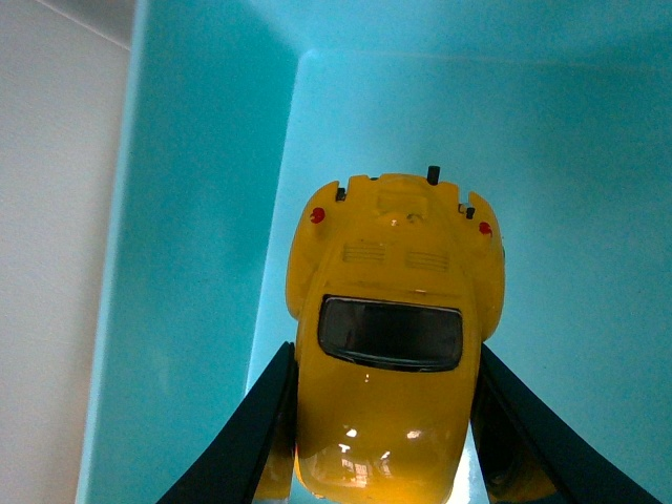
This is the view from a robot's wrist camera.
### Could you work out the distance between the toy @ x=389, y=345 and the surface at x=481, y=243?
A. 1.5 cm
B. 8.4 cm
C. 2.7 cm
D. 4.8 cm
C.

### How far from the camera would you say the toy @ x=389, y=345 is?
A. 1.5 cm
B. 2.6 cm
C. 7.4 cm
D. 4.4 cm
C.

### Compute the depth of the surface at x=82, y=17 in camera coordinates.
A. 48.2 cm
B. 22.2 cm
B.

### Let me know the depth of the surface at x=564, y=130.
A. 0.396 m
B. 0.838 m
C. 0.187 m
C.

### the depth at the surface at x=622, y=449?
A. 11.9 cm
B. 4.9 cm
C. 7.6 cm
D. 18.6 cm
D.

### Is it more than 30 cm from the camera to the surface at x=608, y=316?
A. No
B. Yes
A.

